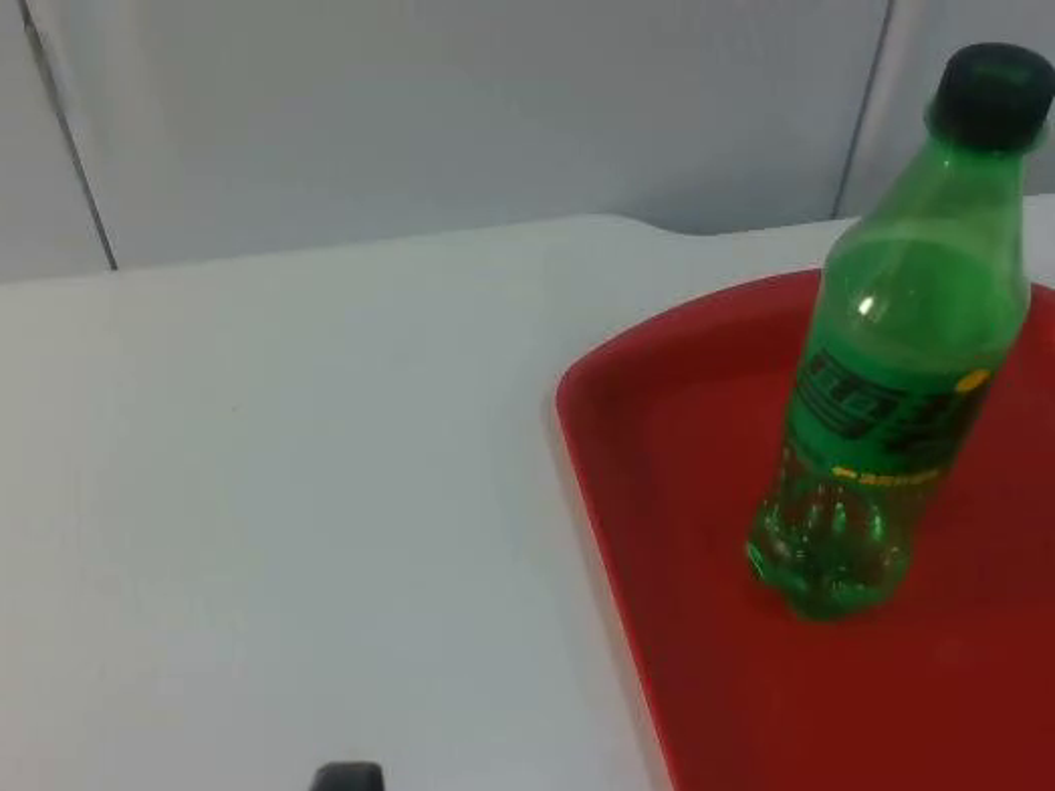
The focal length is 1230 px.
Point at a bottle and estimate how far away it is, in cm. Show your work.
Pixel: (922, 301)
Endpoints: (822, 288), (995, 370)
Size in pixels = √((995 - 822)² + (370 - 288)²) = 191 px
Real size ≈ 5.7 cm
Depth = focal length · real size / size in pixels = 1230 · 5.7 / 191 = 36.7 cm
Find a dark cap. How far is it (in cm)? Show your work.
Pixel: (995, 95)
Endpoints: (975, 148), (1012, 45)
Size in pixels = √((1012 - 975)² + (148 - 45)²) = 109 px
Real size ≈ 2.9 cm
Depth = focal length · real size / size in pixels = 1230 · 2.9 / 109 = 32.7 cm
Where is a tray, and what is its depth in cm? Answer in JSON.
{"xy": [860, 761], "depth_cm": 46.7}
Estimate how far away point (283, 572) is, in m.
0.535
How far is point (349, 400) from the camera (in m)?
0.594
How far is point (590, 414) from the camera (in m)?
0.569
